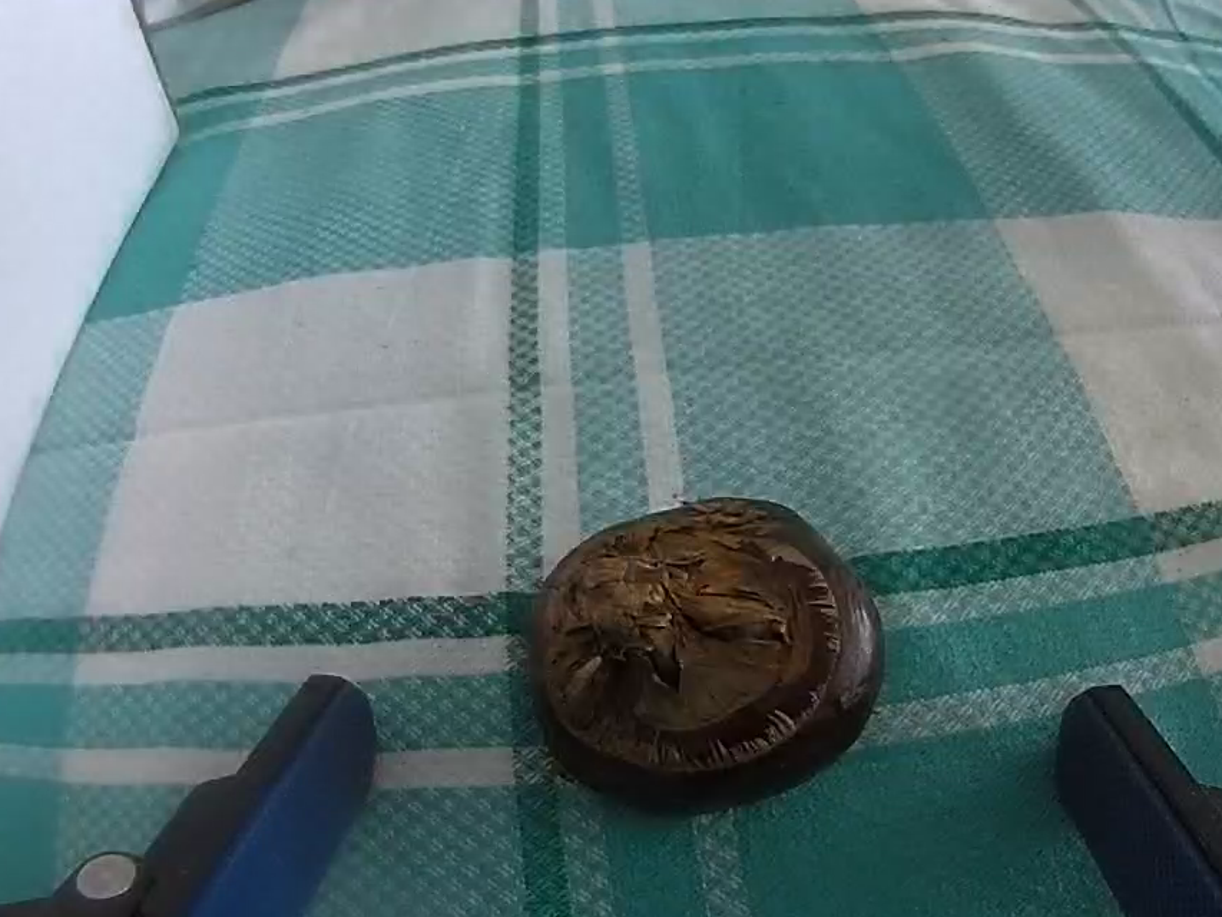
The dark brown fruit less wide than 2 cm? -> no
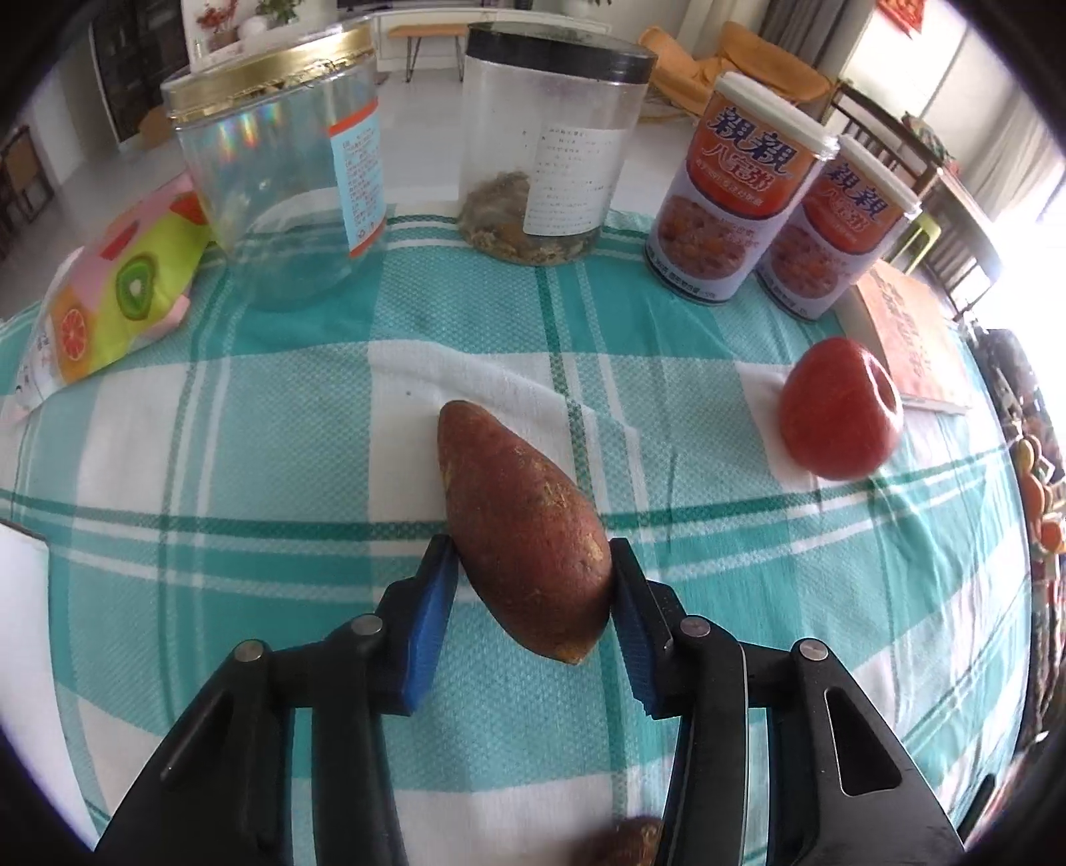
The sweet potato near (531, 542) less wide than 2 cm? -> no
